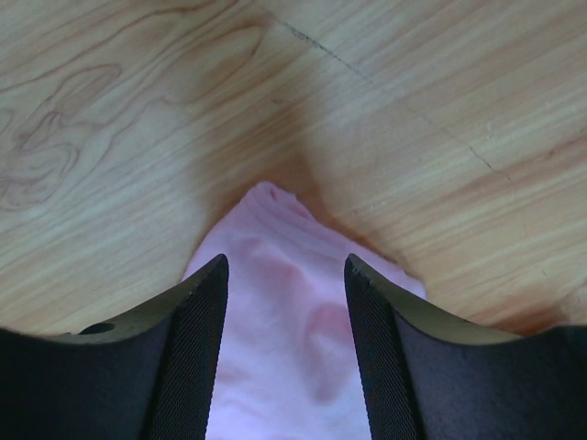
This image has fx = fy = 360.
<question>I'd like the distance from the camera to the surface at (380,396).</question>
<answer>That's 97 millimetres.</answer>
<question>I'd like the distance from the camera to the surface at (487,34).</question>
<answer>That's 132 millimetres.</answer>
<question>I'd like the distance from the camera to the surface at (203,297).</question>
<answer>That's 106 millimetres.</answer>
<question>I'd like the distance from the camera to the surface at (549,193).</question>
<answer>That's 172 millimetres.</answer>
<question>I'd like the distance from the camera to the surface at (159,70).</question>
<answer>That's 127 millimetres.</answer>
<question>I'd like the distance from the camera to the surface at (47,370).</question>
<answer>That's 44 millimetres.</answer>
